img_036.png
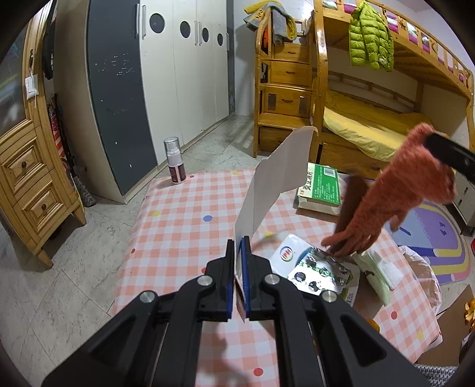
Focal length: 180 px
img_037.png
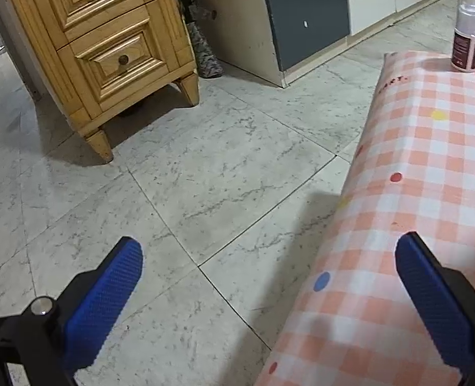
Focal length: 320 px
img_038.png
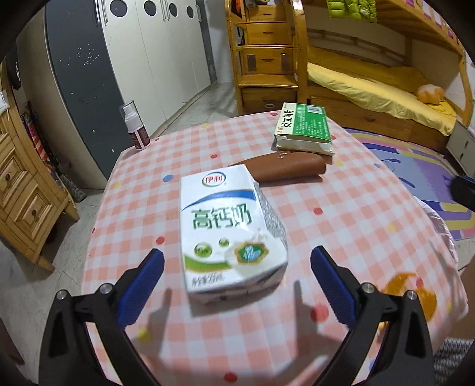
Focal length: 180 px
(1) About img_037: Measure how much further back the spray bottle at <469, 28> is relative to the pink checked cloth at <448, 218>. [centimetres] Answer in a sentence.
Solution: The depth of the spray bottle at <469, 28> exceeds that of the pink checked cloth at <448, 218> by 5.0 centimeters.
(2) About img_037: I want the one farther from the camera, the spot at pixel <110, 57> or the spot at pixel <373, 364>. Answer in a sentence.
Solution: Ranking the spot at pixel <110, 57> and the spot at pixel <373, 364> by depth, the farther comes out as the spot at pixel <110, 57>.
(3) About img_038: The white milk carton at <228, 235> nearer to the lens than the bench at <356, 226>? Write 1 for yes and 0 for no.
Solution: 1
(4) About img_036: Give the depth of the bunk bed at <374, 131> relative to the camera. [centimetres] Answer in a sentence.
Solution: Seen from the camera, the bunk bed at <374, 131> lies at a depth of 102.8 centimeters.
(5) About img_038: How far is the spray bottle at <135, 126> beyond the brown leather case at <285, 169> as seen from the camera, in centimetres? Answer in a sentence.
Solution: The offset in depth of the spray bottle at <135, 126> relative to the brown leather case at <285, 169> is 8.0 centimeters.
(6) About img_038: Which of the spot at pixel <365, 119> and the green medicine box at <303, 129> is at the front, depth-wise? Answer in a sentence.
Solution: Between the spot at pixel <365, 119> and the green medicine box at <303, 129>, the one closer to the camera is the green medicine box at <303, 129>.
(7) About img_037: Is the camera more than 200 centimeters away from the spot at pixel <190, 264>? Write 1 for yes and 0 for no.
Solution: 0
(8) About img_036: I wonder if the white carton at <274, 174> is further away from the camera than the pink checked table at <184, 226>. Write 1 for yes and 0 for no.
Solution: 0
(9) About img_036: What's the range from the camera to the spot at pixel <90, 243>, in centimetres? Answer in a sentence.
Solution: The spot at pixel <90, 243> has a depth from the camera of 73.5 centimeters.
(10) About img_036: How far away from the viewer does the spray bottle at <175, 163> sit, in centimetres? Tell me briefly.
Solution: The spray bottle at <175, 163> sits 34.8 centimeters from the camera.
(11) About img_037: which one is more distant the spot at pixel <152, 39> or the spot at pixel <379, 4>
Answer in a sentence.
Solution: Between the spot at pixel <379, 4> and the spot at pixel <152, 39>, the one that lies farther from the camera is the spot at pixel <379, 4>.
